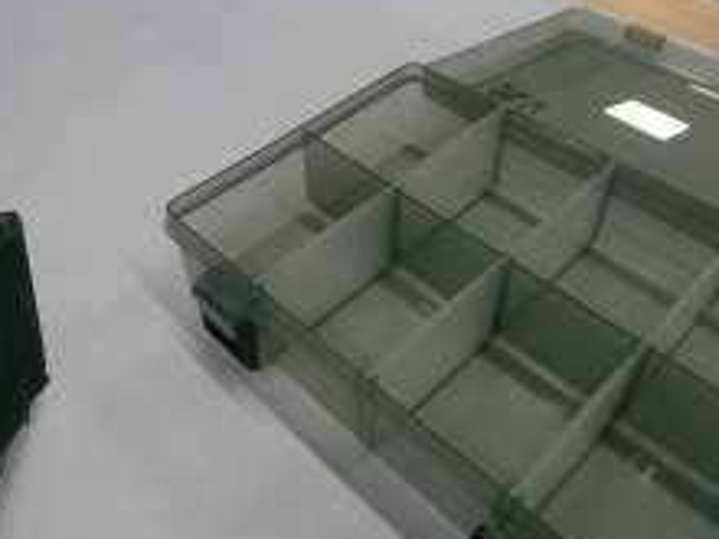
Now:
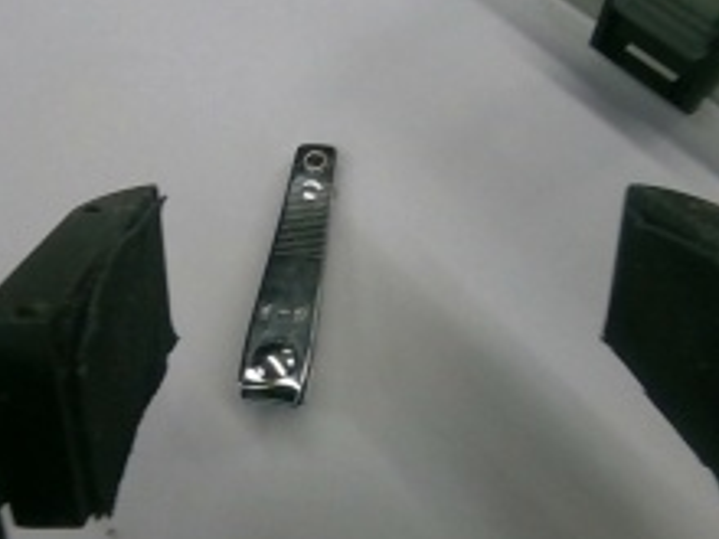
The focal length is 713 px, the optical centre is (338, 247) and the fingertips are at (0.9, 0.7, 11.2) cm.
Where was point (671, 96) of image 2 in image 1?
[240, 360]
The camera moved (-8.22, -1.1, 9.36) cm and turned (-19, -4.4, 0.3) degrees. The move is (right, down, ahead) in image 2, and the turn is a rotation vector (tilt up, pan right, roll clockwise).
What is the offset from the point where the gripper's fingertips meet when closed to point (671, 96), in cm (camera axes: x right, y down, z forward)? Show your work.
Same point in image 1: (240, 360)
Lens distortion: small
Corrected for the turn = (240, 360) rotated by (19, 4.4, -0.3) degrees = (296, 122)
Disparity in x = 296 - 671 = -375 px
Pixels from centre = 296 - 338 = -42 px
Depth = (focal length × move right - pixels from centre × move ahead) / disparity = (713 × (-8.22) - (-42) × 9.36) / (-375) = (-5860.86 - (-393.12)) / (-375) = -5467.74 / (-375) = 14.6 cm
Right of the camera = (x - centre x) × depth / focal length = (671 - 338) × 14.6 / 713 = 6.8 cm
Down from the camera = (y - centre y) × depth / focal length = (96 - 247) × 14.6 / 713 = -3.1 cm
Offset = (right, down, depth) - fingertips = (6.8, -3.1, 14.6) - (0.9, 0.7, 11.2) = (5.9, -3.8, 3.4) cm
Between the fingers? no
